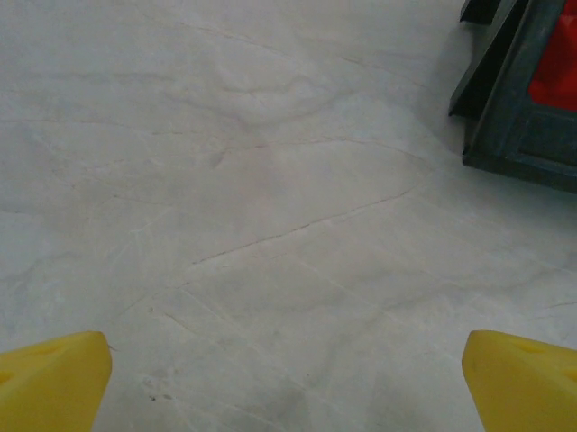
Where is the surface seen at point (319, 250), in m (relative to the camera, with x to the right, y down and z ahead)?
(0.015, 0.014, 0.144)

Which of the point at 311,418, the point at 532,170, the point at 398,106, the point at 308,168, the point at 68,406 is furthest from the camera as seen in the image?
the point at 398,106

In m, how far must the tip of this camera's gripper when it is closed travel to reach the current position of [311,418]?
0.037

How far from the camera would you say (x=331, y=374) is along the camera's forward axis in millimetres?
121

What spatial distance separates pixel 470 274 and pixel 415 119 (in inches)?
3.41

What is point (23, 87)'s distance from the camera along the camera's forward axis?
7.17 inches

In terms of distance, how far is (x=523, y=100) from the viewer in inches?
4.95

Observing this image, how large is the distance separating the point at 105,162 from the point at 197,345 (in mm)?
95

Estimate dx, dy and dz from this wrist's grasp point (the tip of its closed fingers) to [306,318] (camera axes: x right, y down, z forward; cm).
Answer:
(0.8, 0.2, 3.7)

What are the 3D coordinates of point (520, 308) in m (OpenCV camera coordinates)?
(0.092, 0.035, 0.136)

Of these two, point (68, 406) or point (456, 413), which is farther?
point (456, 413)

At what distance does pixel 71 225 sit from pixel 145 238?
0.032m

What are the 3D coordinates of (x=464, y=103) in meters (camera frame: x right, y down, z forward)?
(0.089, -0.056, 0.173)

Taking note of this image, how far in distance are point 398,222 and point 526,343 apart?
77mm

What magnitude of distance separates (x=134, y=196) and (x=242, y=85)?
0.085m

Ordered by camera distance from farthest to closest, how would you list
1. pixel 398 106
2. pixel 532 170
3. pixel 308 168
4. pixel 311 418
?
pixel 398 106
pixel 308 168
pixel 532 170
pixel 311 418

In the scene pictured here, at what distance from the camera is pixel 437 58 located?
21.3 cm

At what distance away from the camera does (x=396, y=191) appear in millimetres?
161

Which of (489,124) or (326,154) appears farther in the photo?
(326,154)

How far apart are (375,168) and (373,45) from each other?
3.81 inches

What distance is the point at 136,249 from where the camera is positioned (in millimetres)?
140

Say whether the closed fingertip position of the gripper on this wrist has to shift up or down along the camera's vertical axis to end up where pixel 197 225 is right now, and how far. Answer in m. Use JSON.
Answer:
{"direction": "up", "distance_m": 0.032}

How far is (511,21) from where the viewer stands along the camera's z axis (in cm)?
13.4

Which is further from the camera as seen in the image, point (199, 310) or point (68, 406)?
point (199, 310)

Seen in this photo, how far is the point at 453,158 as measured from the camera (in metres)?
0.173

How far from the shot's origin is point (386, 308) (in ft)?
0.437

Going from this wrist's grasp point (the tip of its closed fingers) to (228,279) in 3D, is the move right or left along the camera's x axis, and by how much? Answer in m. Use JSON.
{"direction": "left", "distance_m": 0.022}
